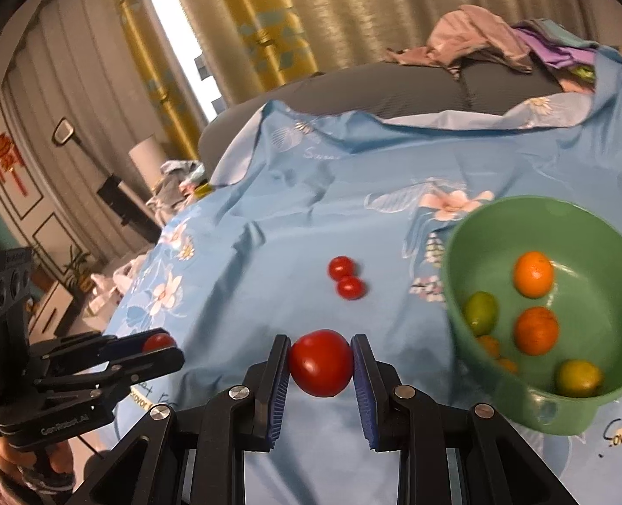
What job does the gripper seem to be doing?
Picking up small tomatoes
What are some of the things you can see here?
Tomatoes, a bowl of fruit, grippers, a floral sheet, curtains and clothes
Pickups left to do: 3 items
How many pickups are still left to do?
3 items
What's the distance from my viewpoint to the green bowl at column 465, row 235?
Depth: 205 mm.
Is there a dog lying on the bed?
No
